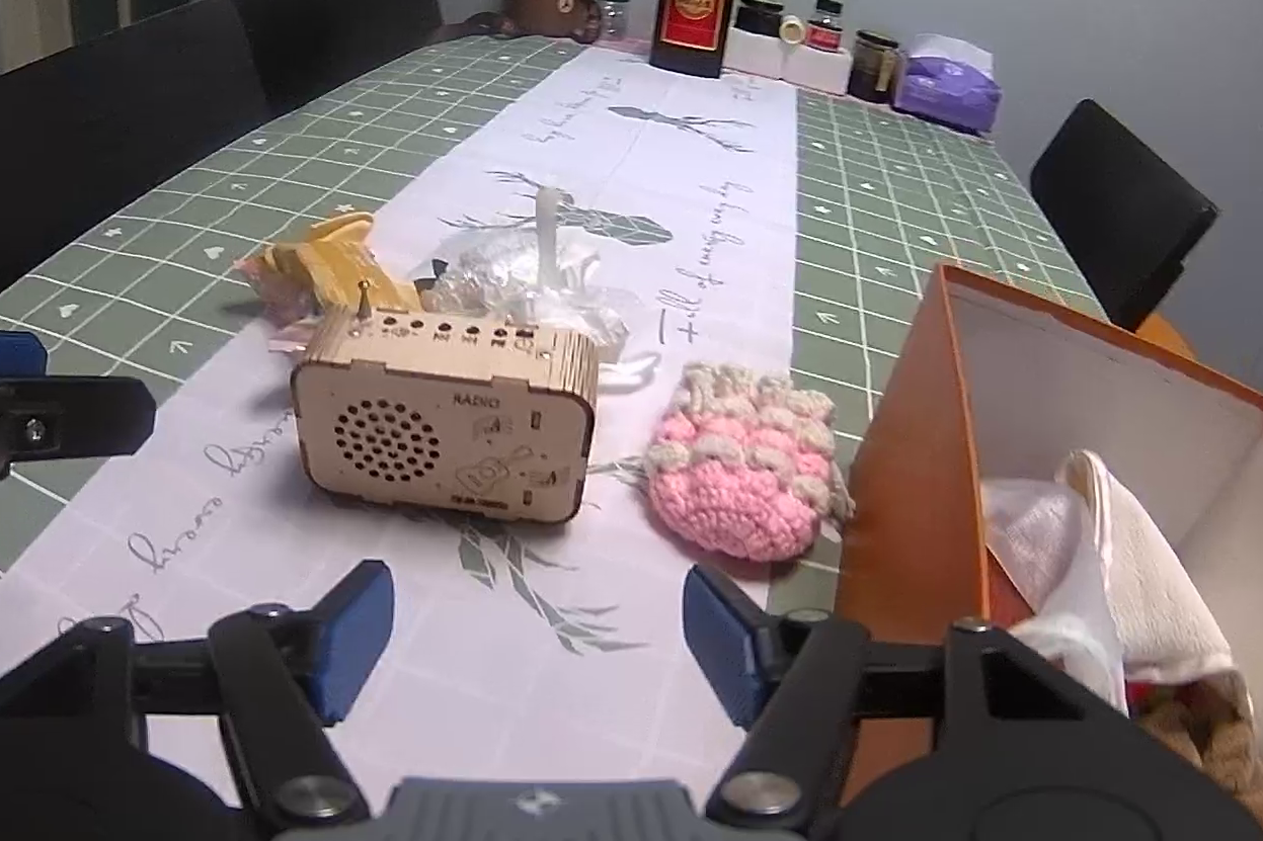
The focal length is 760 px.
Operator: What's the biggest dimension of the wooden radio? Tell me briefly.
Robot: Estimated 0.113 meters.
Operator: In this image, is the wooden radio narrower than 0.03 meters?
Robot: No
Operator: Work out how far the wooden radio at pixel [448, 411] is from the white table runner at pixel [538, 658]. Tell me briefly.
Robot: I get 0.095 meters.
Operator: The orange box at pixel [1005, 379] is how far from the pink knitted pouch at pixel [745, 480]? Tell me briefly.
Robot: Roughly 0.136 meters in a straight line.
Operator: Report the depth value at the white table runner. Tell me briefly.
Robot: I'd estimate 0.262 meters.
